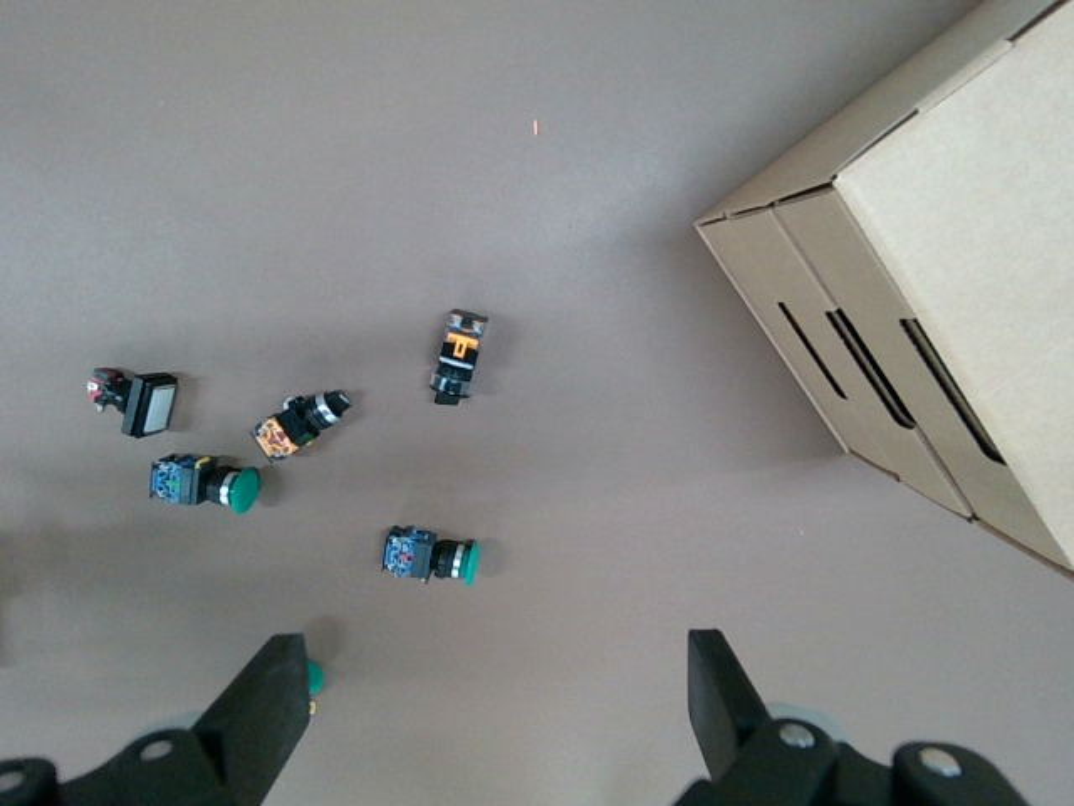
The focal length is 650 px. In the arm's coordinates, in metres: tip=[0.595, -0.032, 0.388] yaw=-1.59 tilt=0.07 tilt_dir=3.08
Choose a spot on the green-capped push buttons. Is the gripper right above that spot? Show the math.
Green-capped push buttons: at (428, 554)
Going straight down, the gripper lands at: (524, 390)
Offset right in the picture: about -0.083 m
Offset up in the picture: about -0.135 m
Picture right, in the arm's axes = (cos(yaw), sin(yaw)) = (cos(-1.59), sin(-1.59)) = (-0.019, -1.000)
Picture up, in the arm's axes = (-sin(yaw), cos(yaw)) = (1.000, -0.019)
Move = offset right * picture right + offset up * picture up = -0.083 * (-0.019, -1.000) + (-0.135) * (1.000, -0.019) = (-0.133, 0.086) m
Target = tip + move = (0.595, -0.032) + (-0.133, 0.086) = (0.462, 0.054) m
Length of the move = sqrt((-0.133)^2 + 0.086^2) = 0.158 m
Lined up (within 0.02 m)? 0.158 >= 0.02, so no
